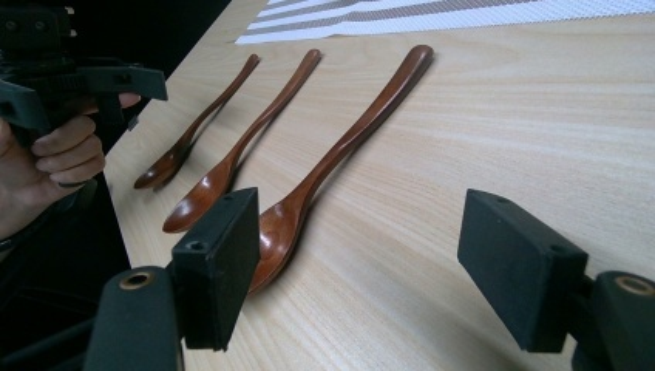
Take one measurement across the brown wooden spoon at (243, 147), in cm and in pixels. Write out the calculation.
True size ≈ 17.5 cm
Opposite edges: (172, 231), (319, 60)
Apparent size = √((319 − 172)² + (231 − 60)²) = 225 px
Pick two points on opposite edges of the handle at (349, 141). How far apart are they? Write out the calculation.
True size ≈ 11.2 cm
Opposite edges: (300, 201), (430, 47)
Apparent size = √((430 − 300)² + (201 − 47)²) = 202 px
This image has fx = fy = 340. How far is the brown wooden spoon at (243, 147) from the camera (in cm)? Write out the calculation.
Distance = focal length × true size ÷ apparent size = 340 × 17.5 ÷ 225 = 26.4 cm
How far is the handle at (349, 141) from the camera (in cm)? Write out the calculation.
Distance = focal length × true size ÷ apparent size = 340 × 11.2 ÷ 202 = 18.9 cm
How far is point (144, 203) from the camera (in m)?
0.342
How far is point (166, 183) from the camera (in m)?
0.337
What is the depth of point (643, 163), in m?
0.105
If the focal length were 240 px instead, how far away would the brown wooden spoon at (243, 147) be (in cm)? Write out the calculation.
Distance = focal length × true size ÷ apparent size = 240 × 17.5 ÷ 225 = 18.7 cm
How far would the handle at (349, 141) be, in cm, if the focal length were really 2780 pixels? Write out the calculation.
Distance = focal length × true size ÷ apparent size = 2780 × 11.2 ÷ 202 = 154.1 cm
